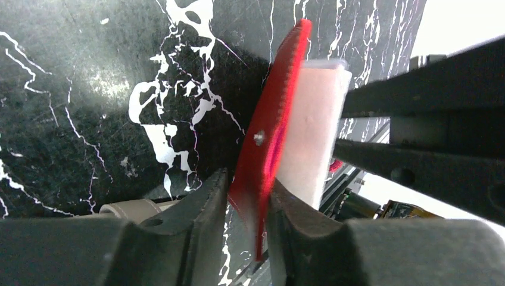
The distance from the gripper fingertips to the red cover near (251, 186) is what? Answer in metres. I'd put it at 0.023 m.
